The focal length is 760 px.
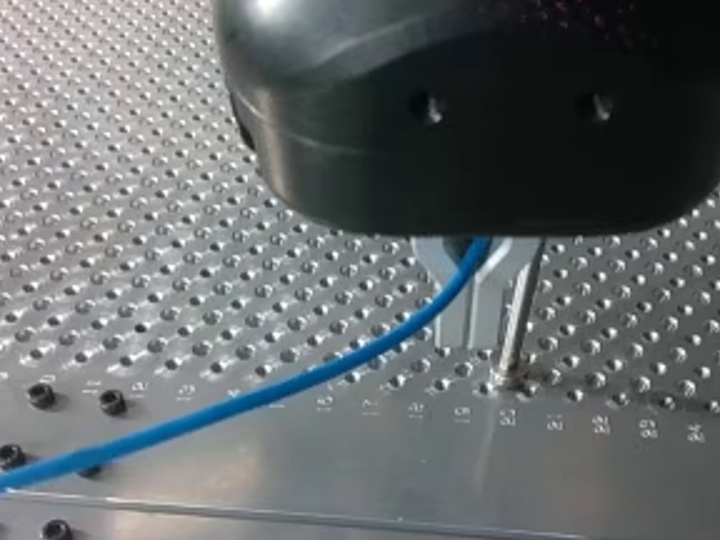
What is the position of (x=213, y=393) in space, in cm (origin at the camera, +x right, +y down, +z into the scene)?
(-6.3, 5.4, 33.2)

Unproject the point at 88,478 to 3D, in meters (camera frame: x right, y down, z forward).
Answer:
(-0.105, 0.081, 0.302)

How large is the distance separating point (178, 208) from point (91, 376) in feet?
0.399

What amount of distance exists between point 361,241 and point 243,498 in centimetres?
15.9

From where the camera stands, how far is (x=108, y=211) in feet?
1.390

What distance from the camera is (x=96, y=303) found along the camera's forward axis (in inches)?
14.66

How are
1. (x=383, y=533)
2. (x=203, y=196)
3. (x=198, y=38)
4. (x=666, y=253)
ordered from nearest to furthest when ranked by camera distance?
(x=383, y=533) < (x=666, y=253) < (x=203, y=196) < (x=198, y=38)

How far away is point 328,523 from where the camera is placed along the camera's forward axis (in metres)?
0.286

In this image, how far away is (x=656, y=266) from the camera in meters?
0.394

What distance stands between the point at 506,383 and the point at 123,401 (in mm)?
165

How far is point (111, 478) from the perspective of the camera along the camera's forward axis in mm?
302

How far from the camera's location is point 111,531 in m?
0.285

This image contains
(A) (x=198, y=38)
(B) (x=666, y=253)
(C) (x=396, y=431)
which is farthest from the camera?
(A) (x=198, y=38)

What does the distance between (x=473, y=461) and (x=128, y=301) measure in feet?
0.598

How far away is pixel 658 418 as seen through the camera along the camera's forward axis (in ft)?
1.054

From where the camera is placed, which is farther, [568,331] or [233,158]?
[233,158]

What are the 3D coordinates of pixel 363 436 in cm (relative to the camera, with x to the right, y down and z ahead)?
(0.2, 6.9, 31.5)

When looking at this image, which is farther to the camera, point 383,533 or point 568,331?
point 568,331

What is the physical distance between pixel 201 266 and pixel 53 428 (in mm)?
108

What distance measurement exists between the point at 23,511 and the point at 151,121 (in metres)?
0.270

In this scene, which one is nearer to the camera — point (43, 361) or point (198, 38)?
point (43, 361)

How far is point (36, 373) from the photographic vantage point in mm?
340

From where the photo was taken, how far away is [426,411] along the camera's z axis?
32.4 cm
